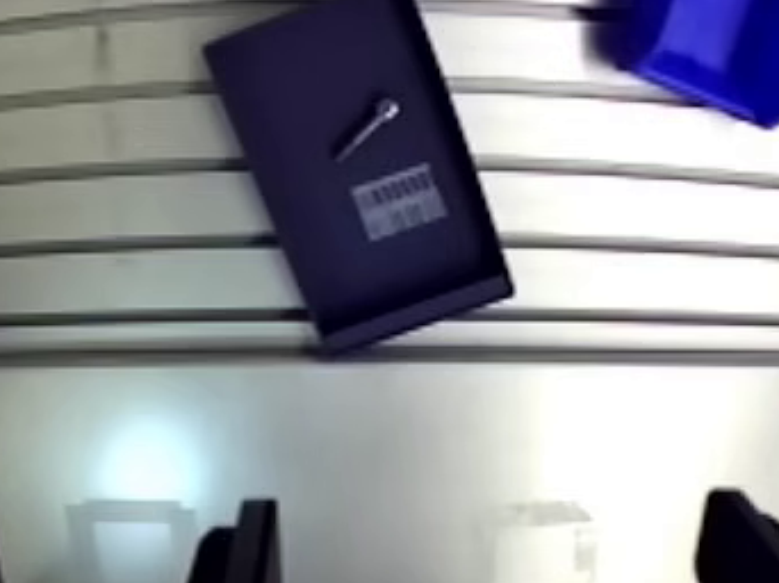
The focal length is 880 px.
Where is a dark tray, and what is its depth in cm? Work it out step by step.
Position in the image: (379, 212)
Edges: (265, 204), (461, 131)
Apparent span = √((461 - 265)² + (204 - 131)²) = 209 px
True span ≈ 12.8 cm
Depth = focal length · true span / apparent span = 880 · 12.8 / 209 = 53.9 cm
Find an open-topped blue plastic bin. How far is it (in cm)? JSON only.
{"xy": [718, 37], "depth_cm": 48.5}
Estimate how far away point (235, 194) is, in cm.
53.7
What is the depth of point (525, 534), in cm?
62.4
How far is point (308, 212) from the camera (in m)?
0.535
